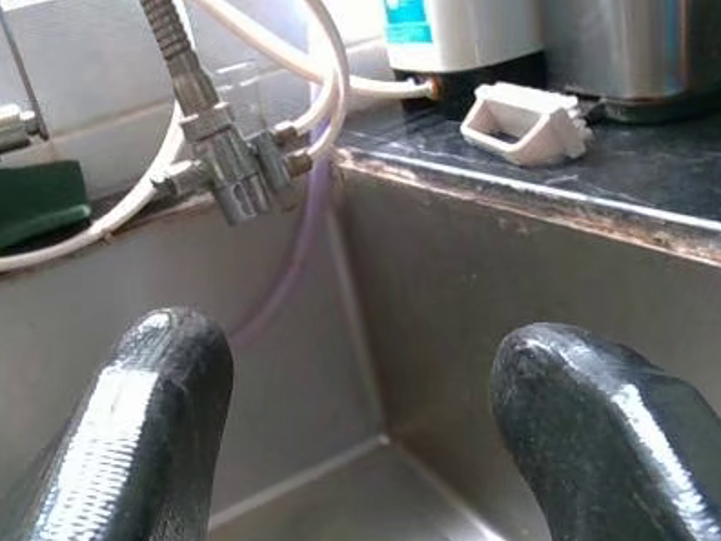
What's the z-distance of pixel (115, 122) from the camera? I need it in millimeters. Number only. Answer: 453
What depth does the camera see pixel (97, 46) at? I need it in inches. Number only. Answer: 17.4
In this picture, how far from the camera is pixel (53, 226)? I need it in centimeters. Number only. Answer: 40.9
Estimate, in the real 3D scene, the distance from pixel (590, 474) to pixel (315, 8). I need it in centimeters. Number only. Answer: 32.9
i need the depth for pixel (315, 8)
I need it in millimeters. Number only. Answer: 366
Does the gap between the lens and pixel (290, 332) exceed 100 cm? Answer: No.
